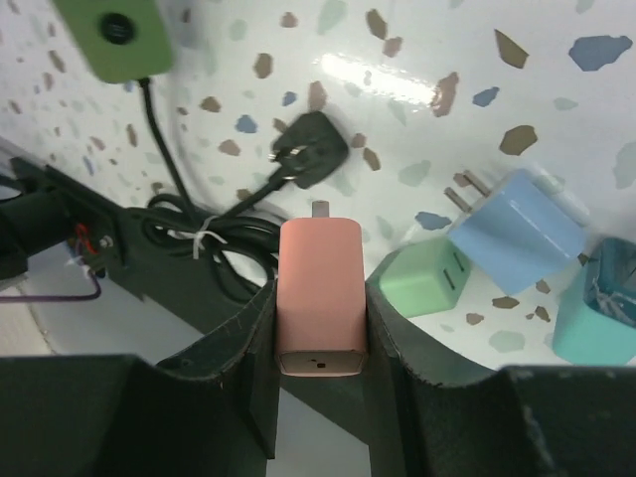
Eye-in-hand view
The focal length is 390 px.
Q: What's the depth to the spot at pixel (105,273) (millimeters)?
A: 498
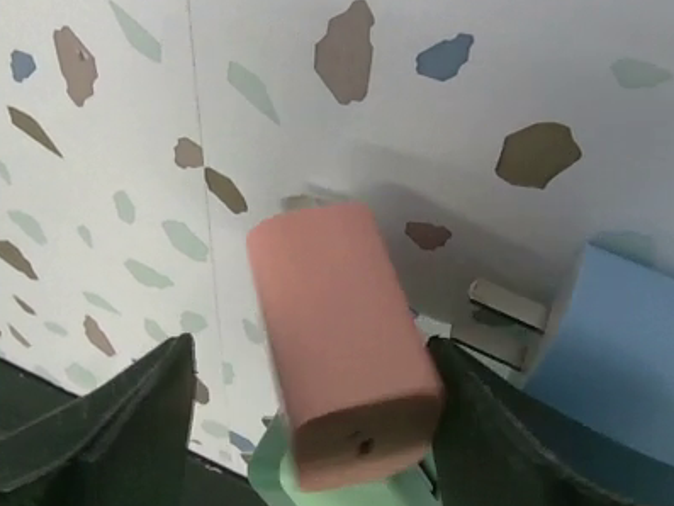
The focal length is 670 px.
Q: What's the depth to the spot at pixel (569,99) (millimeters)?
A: 113
